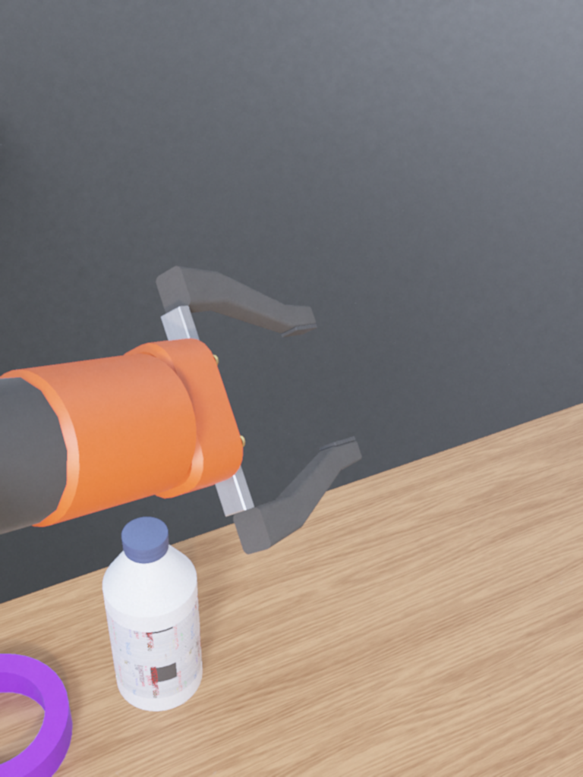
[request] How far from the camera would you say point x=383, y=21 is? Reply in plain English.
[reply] The range from the camera to point x=383, y=21 is 410.8 cm.
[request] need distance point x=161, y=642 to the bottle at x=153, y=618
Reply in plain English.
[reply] In the real scene, point x=161, y=642 and the bottle at x=153, y=618 are separated by 2.6 cm, point to point.
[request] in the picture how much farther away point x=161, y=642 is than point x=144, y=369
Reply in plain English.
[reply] The range offset of point x=161, y=642 beyond point x=144, y=369 is 30.5 cm.
